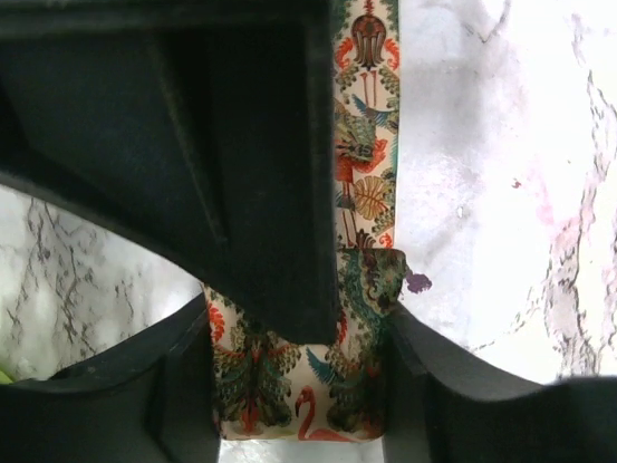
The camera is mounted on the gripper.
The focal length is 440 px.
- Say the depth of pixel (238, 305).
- About 10.0 centimeters.
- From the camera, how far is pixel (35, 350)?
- It's 15.3 centimeters away.
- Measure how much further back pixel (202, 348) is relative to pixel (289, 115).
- Depth difference is 2.8 centimeters.
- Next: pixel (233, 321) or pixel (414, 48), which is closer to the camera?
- Pixel (233, 321), it seems.
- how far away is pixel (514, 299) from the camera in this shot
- 15.1 centimeters from the camera.
